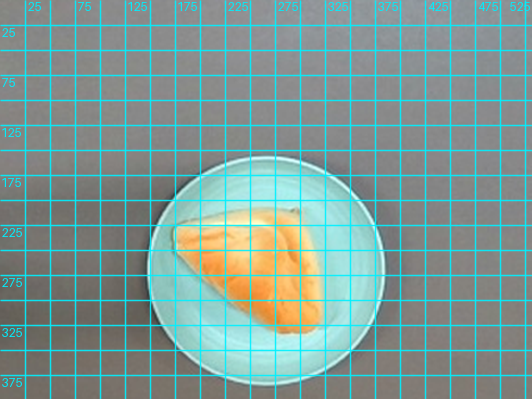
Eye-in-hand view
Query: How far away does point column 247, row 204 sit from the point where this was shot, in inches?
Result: 24.2
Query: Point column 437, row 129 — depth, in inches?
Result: 24.1
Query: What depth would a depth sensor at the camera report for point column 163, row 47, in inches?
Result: 23.6
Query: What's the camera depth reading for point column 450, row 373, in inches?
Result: 25.5
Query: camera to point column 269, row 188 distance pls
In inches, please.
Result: 24.2
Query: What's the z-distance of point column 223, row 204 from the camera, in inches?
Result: 24.1
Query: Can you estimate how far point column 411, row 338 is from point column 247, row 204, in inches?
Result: 7.5
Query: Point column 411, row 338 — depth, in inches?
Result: 25.3
